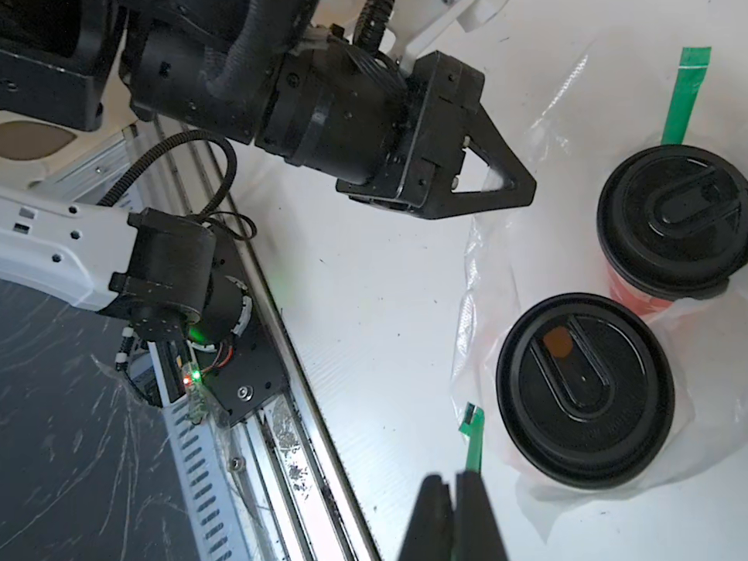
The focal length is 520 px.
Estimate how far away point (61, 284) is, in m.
0.36
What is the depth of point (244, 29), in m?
0.18
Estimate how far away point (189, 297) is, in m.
0.41
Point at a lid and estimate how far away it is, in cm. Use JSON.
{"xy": [582, 364], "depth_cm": 26.5}
